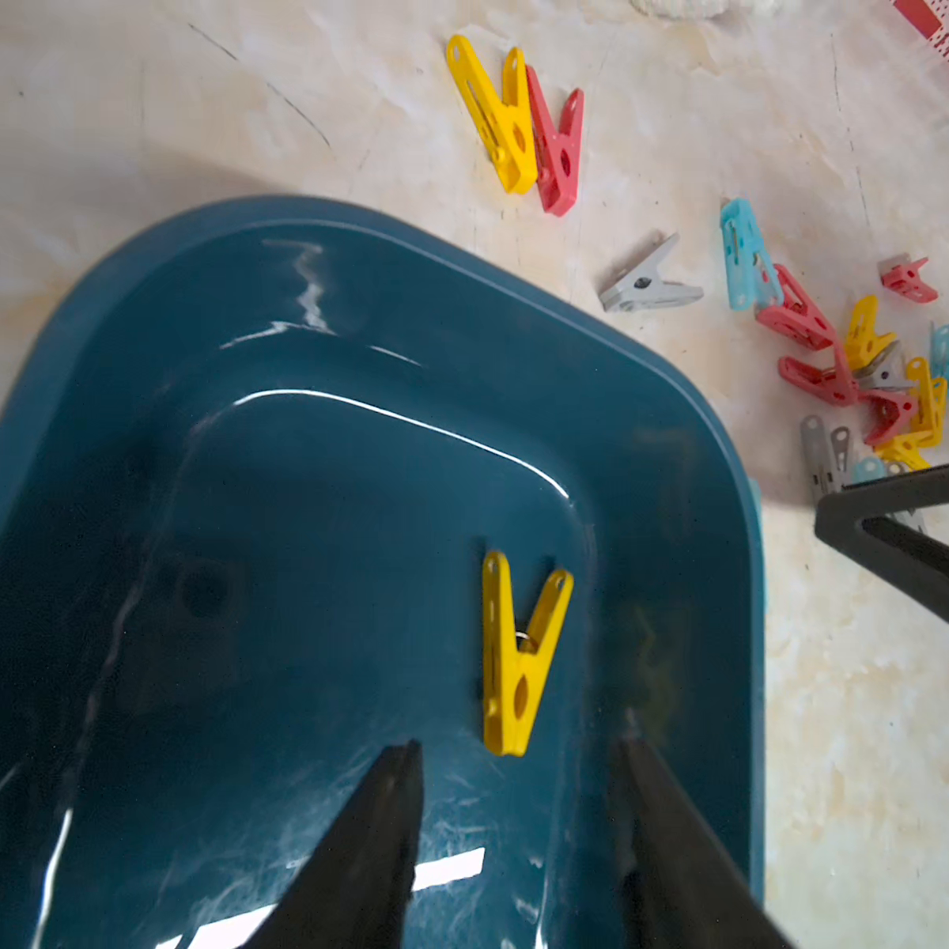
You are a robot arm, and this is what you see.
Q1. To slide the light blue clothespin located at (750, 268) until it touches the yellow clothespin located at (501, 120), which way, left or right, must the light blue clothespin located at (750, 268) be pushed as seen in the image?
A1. Left.

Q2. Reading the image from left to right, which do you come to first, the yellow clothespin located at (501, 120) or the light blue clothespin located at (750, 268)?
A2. The yellow clothespin.

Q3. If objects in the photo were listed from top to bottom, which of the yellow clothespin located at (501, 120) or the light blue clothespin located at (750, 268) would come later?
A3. The light blue clothespin.

